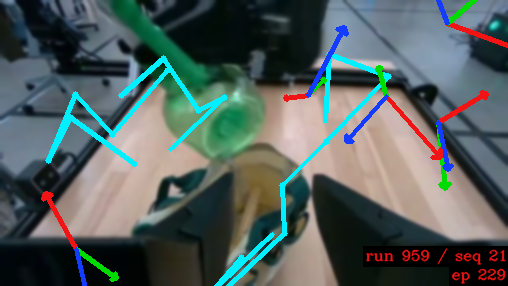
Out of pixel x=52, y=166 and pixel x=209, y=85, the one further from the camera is pixel x=52, y=166.
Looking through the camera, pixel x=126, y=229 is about 37 centimetres away.
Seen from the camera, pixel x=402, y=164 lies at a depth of 49 centimetres.
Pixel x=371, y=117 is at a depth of 61 centimetres.
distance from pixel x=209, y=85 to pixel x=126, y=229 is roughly 31 centimetres
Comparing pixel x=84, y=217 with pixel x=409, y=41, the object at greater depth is pixel x=409, y=41.
